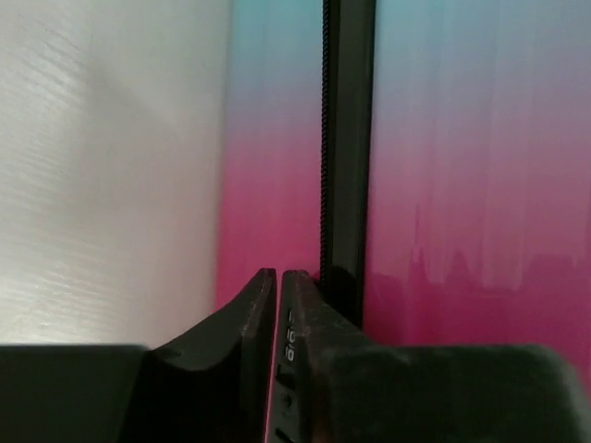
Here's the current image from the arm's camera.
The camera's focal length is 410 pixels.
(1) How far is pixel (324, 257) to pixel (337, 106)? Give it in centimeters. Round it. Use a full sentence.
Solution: In the real scene, pixel (324, 257) and pixel (337, 106) are separated by 6cm, point to point.
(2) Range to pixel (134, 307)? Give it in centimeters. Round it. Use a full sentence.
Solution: The estimated depth of pixel (134, 307) from the camera is 19cm.
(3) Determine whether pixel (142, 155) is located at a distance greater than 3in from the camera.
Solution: Yes.
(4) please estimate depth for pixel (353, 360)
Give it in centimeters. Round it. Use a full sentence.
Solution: From the lens, pixel (353, 360) is about 3cm away.
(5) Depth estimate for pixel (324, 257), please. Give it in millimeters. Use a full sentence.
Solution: Pixel (324, 257) has a depth from the camera of 155mm.
